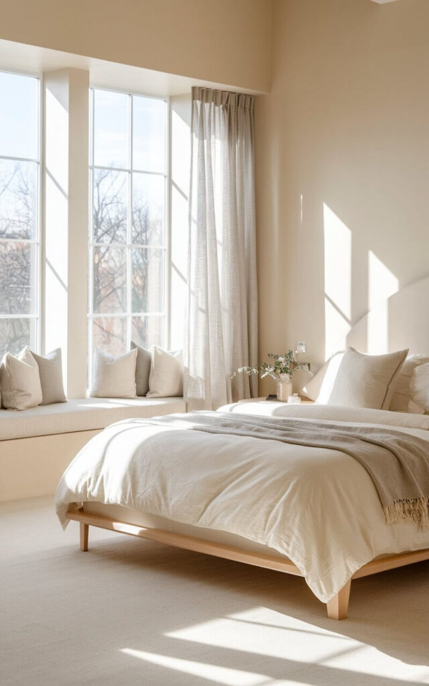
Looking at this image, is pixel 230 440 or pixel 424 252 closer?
pixel 230 440

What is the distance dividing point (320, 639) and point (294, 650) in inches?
5.7

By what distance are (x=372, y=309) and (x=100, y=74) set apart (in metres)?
2.68

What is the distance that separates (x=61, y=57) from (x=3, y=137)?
2.50ft

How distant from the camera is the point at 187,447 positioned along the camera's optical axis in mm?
4137

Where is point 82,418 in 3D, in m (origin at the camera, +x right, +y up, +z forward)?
(-0.92, -0.53, 6.07)

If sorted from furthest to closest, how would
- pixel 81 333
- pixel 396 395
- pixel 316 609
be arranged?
pixel 81 333, pixel 396 395, pixel 316 609

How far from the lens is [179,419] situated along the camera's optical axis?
4.82 metres

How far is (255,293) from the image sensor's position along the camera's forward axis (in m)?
7.22

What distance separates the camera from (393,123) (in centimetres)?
620

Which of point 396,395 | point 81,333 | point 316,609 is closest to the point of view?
point 316,609

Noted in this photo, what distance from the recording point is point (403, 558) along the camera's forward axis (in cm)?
381

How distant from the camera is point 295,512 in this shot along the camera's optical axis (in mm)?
3543

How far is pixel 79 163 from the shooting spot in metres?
6.45

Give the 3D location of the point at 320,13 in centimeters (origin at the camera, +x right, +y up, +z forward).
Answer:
(82, 256, 673)

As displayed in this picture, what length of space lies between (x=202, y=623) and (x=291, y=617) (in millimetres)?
376

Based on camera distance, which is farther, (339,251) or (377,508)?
(339,251)

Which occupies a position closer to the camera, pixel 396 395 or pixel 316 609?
pixel 316 609

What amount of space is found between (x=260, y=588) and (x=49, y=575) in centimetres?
100

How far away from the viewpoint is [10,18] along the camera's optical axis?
562cm

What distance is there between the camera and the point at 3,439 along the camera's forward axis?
564cm

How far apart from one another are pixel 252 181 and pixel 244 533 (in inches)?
163

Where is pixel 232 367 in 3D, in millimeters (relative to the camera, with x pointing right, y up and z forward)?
(146, -202, 7145)
